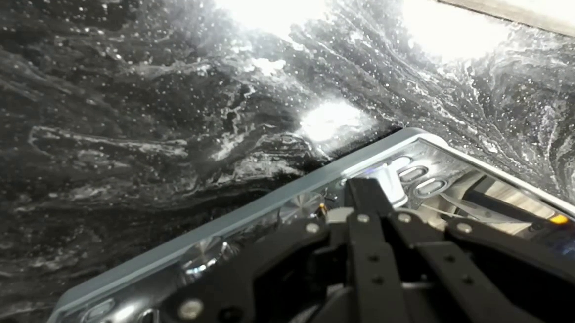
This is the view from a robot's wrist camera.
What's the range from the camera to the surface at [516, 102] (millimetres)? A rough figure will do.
Roughly 279 millimetres from the viewpoint.

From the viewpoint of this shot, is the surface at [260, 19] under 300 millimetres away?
Yes.

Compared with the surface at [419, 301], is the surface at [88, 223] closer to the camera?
No.

